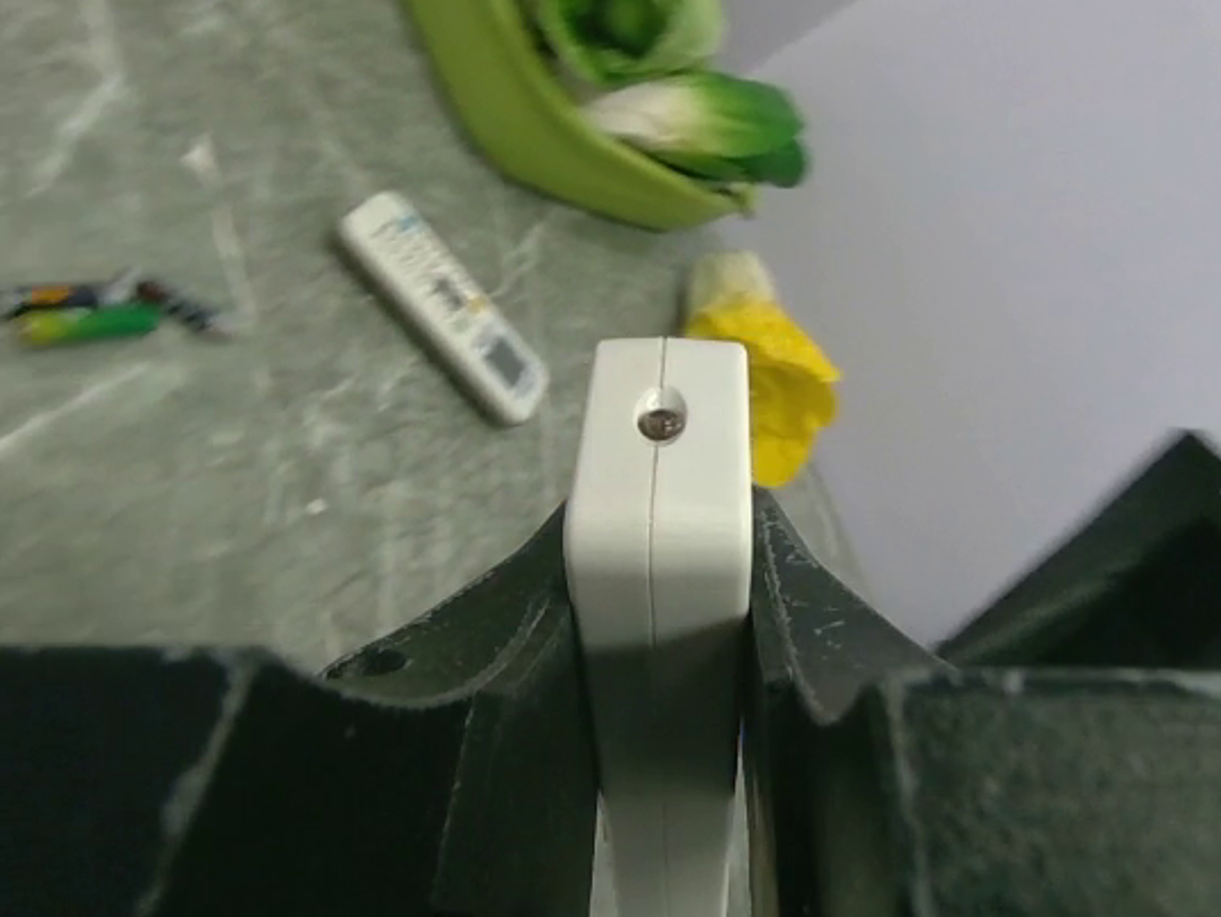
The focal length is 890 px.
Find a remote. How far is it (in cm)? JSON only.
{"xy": [386, 237], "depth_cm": 42.8}
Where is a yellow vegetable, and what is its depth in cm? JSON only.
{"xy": [734, 305], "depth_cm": 68.2}
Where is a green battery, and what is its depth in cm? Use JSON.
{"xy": [128, 321], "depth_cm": 30.6}
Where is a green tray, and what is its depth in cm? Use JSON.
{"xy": [507, 96], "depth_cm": 54.6}
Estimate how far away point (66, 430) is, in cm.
28.0
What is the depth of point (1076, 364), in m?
0.817
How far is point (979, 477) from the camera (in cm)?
84.5
